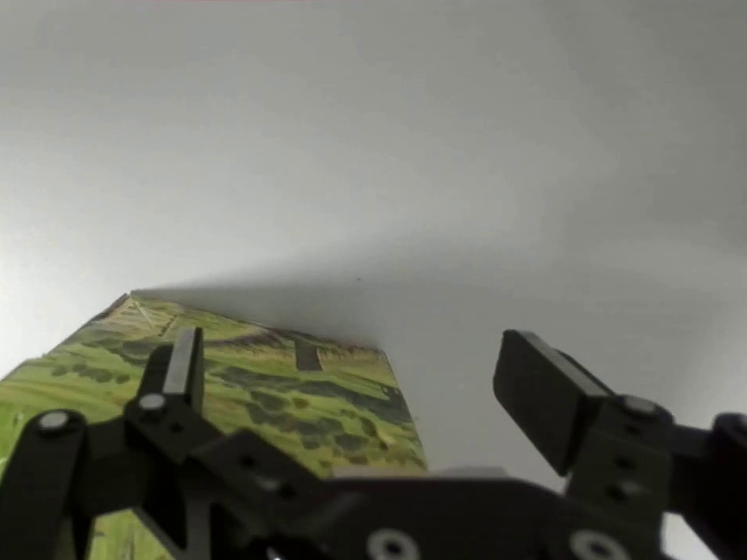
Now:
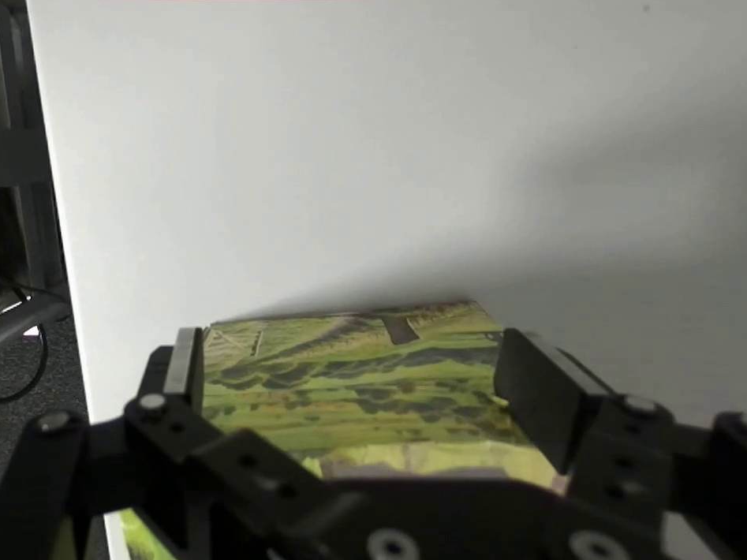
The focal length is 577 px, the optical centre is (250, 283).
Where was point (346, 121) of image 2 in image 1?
hidden
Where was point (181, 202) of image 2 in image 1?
hidden
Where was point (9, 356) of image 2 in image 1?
out of view
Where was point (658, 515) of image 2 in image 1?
on the gripper
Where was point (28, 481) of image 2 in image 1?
on the gripper
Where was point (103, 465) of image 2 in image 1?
on the gripper
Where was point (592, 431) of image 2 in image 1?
on the gripper
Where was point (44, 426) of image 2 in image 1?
on the gripper
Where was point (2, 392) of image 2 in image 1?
out of view
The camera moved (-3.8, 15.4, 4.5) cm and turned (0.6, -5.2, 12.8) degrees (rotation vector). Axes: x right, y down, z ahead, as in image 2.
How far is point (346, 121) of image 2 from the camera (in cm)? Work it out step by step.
Same point in image 1: hidden, so can't triangulate
Estimated depth ≈ 25.5 cm
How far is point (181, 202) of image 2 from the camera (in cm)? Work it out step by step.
Same point in image 1: hidden, so can't triangulate
Estimated depth ≈ 27.6 cm
